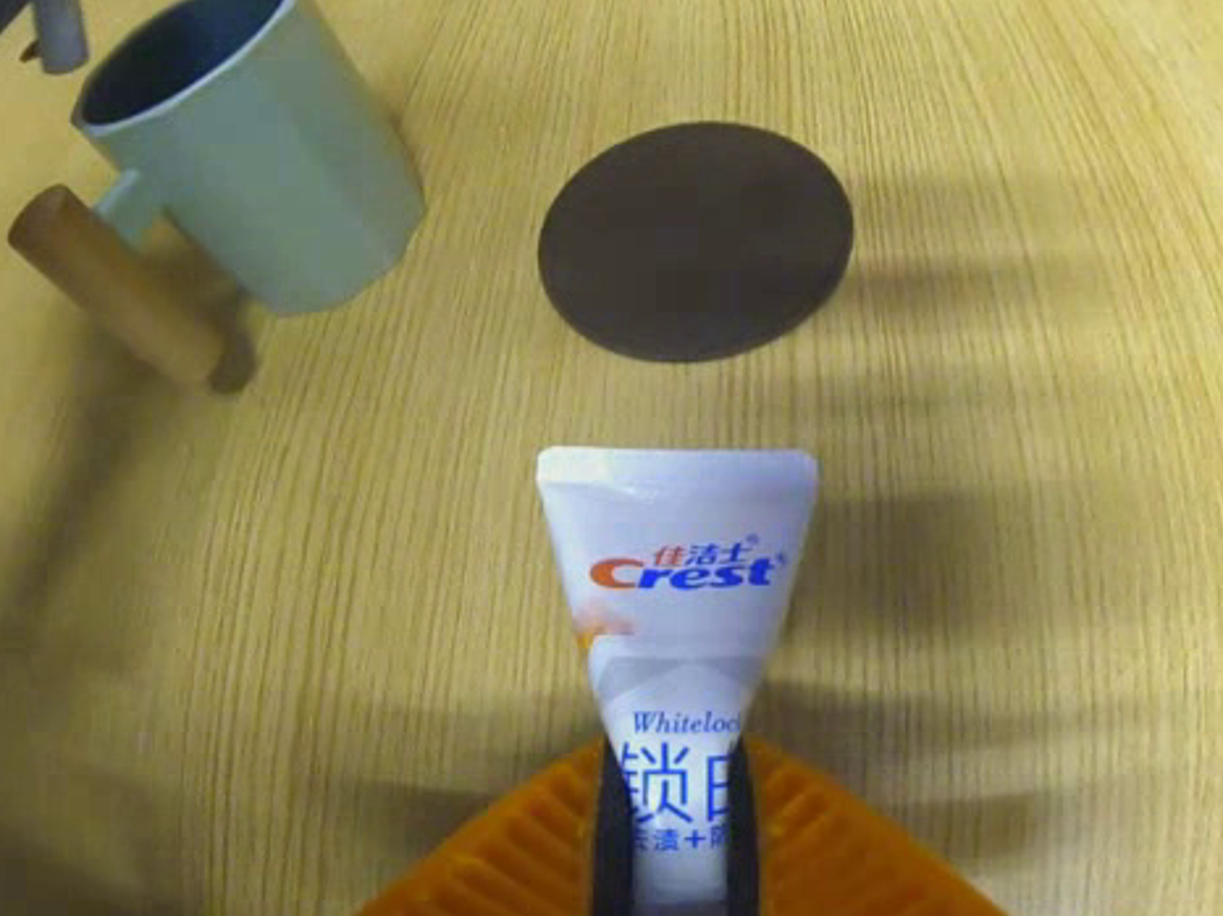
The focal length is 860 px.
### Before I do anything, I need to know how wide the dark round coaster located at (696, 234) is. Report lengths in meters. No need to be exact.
0.09

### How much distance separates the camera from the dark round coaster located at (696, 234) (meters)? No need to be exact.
0.23

